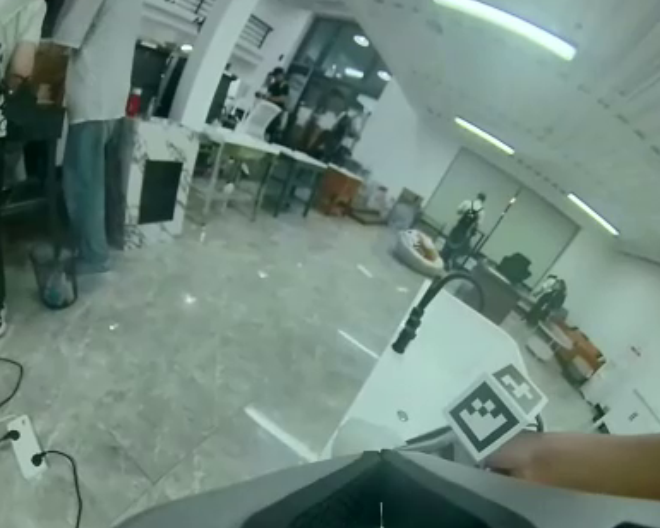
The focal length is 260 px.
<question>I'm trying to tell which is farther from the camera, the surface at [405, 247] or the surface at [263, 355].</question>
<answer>The surface at [405, 247].</answer>
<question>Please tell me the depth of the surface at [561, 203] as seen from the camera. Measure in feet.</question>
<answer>14 feet.</answer>
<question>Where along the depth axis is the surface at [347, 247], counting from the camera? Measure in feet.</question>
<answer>11 feet.</answer>
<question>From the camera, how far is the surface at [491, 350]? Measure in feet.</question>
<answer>4 feet.</answer>
